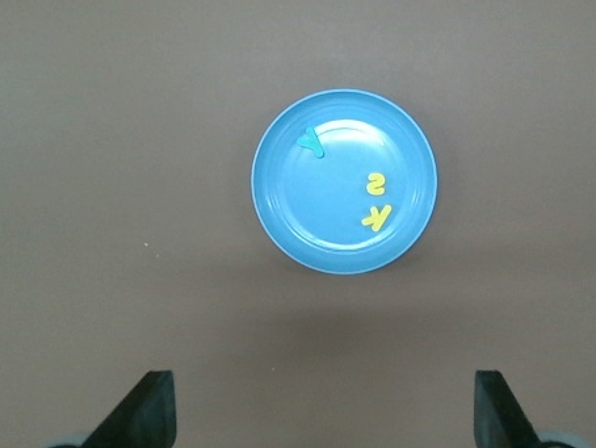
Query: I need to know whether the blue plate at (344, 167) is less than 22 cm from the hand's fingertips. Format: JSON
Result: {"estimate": false}
